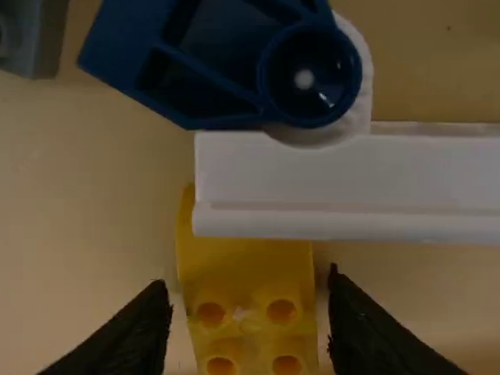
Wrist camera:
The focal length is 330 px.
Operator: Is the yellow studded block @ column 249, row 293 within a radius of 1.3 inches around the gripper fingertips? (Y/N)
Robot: Y.
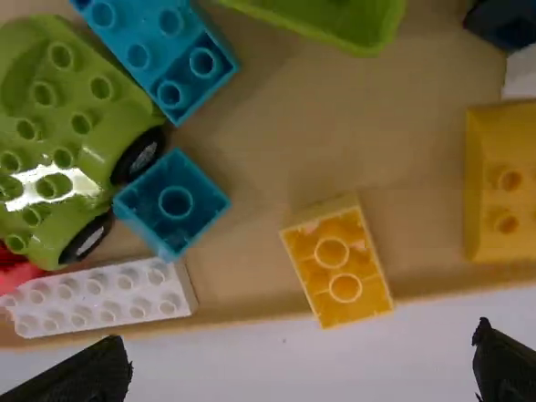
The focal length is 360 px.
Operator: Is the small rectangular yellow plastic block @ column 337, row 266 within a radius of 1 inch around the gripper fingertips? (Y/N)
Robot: N.
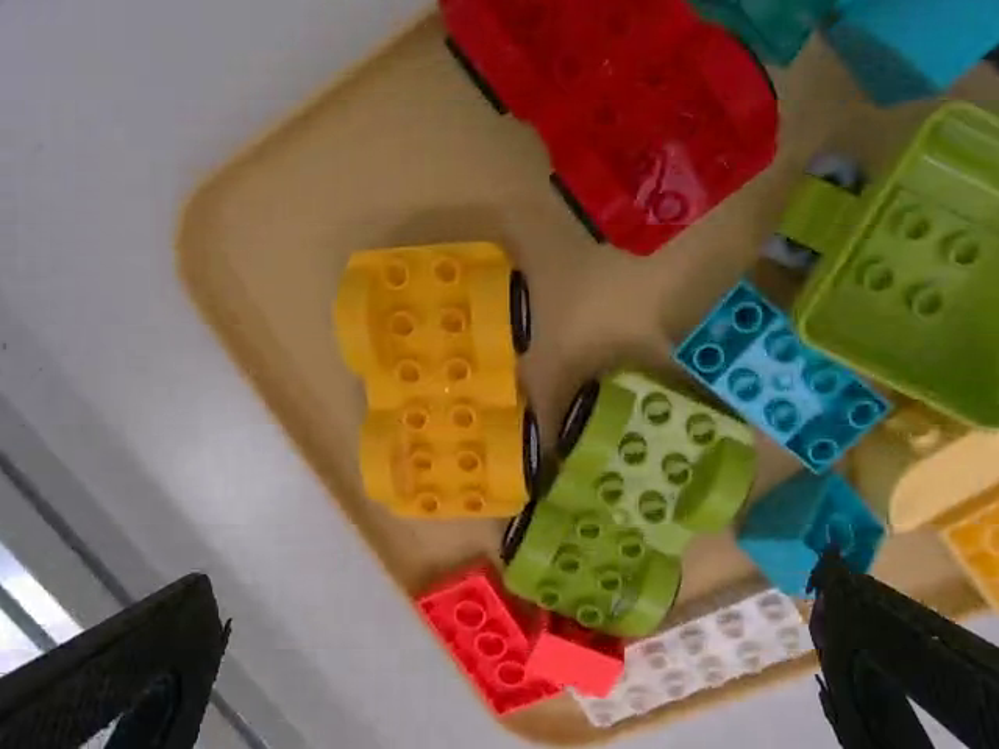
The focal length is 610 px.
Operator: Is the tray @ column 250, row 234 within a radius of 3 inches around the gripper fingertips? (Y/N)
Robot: N.
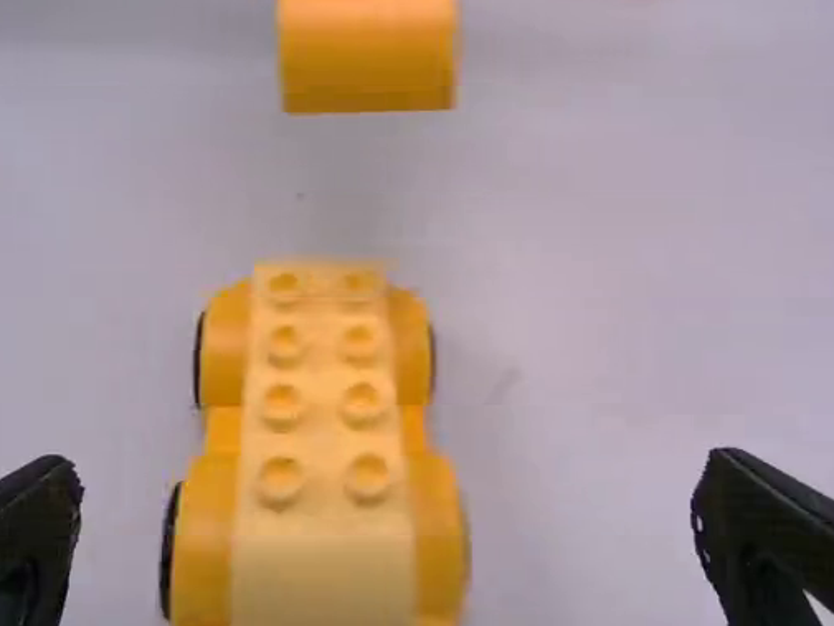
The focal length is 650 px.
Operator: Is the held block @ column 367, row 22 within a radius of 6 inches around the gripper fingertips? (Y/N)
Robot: Y.
